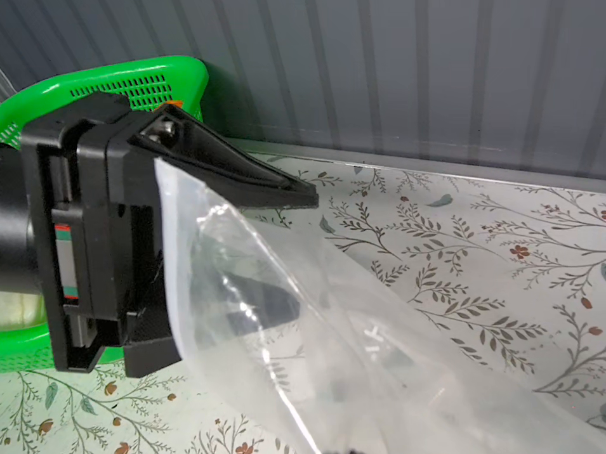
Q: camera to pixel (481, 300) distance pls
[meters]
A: 0.339 m
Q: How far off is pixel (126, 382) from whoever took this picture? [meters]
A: 0.372 m
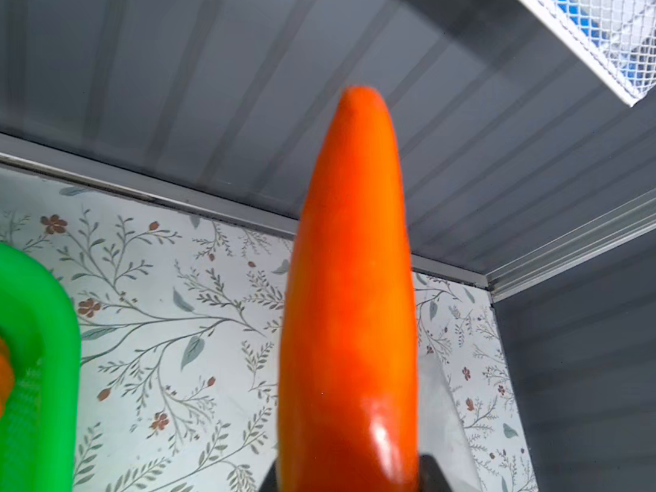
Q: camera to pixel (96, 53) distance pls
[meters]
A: 0.332 m
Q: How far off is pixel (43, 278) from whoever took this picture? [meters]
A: 0.256 m
